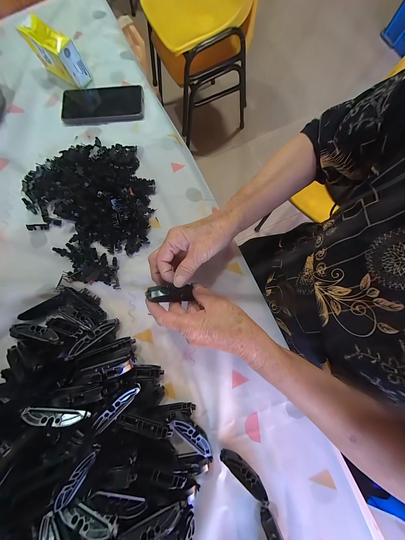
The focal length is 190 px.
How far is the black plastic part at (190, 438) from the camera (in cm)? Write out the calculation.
Opposite edges: (172, 420), (211, 456)
Actual size across the view ≈ 7.4 cm
Size in pixels = √((211 - 172)² + (456 - 420)²) = 53 px
Depth = focal length · actual size / size in pixels = 190 · 7.4 / 53 = 26.5 cm
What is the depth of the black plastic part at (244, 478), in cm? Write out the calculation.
Opposite edges: (221, 449), (268, 501)
Actual size across the view ≈ 9.6 cm
Size in pixels = √((268 - 221)² + (501 - 449)²) = 70 px
Depth = focal length · actual size / size in pixels = 190 · 9.6 / 70 = 26.1 cm
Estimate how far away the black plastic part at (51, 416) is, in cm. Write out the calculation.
Opposite edges: (21, 413), (89, 417)
Actual size across the view ≈ 8.8 cm
Size in pixels = √((89 - 21)² + (417 - 413)²) = 68 px
Depth = focal length · actual size / size in pixels = 190 · 8.8 / 68 = 24.6 cm
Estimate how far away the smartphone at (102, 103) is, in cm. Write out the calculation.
Opposite edges: (61, 108), (143, 102)
Actual size across the view ≈ 17.0 cm
Size in pixels = √((143 - 61)² + (108 - 102)²) = 82 px
Depth = focal length · actual size / size in pixels = 190 · 17.0 / 82 = 39.4 cm
